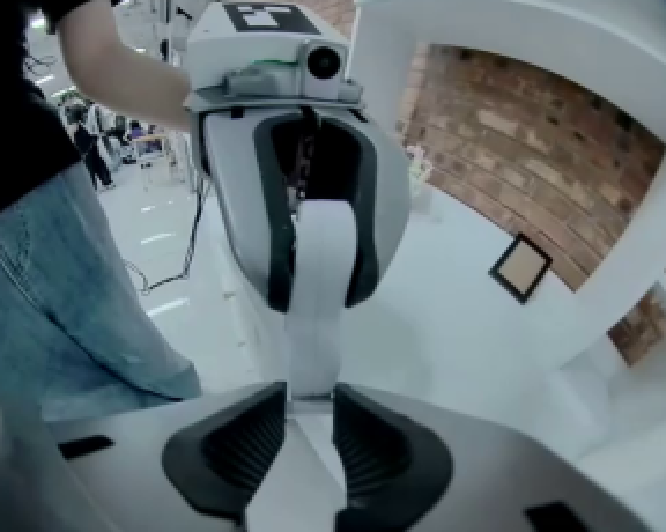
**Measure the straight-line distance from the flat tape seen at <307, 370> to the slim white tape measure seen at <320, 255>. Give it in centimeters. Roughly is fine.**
5cm

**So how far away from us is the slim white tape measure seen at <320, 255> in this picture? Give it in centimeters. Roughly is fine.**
7cm

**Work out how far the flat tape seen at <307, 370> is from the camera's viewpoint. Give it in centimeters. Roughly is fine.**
8cm

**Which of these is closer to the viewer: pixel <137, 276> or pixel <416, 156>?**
Pixel <416, 156>

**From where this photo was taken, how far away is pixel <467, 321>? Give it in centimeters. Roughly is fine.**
31cm

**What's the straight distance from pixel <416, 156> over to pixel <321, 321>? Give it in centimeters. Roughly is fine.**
55cm

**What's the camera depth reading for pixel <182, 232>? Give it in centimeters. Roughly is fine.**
170cm

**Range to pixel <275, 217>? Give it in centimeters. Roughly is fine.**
8cm

